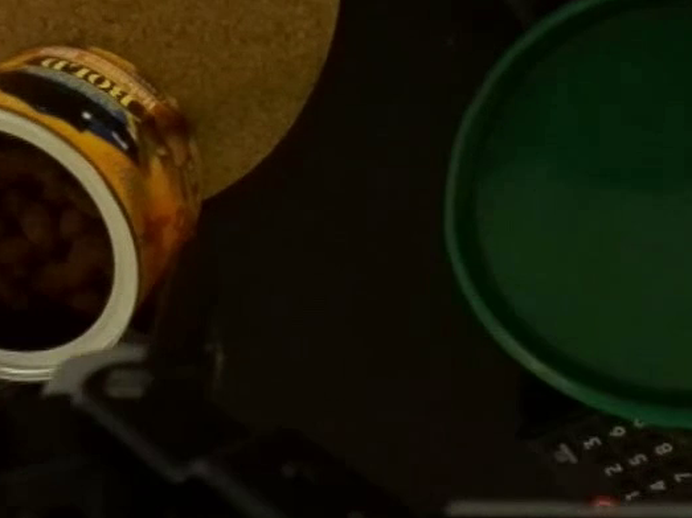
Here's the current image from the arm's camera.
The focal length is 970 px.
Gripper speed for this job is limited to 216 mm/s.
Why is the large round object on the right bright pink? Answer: It isn't pink; the large round object on the right is green.
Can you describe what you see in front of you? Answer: The view is dim, with a dark surface holding an open orange container on the left and a large green round object on the right. A tan, cork-like round piece sits near the top left, and a dark keypad with numbers pokes out at the lower right. Part of a dark gripper shows at the lower left.
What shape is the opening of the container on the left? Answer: Round
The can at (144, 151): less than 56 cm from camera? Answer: Yep.
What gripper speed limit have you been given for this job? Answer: My gripper speed limit is 216 mm/s.
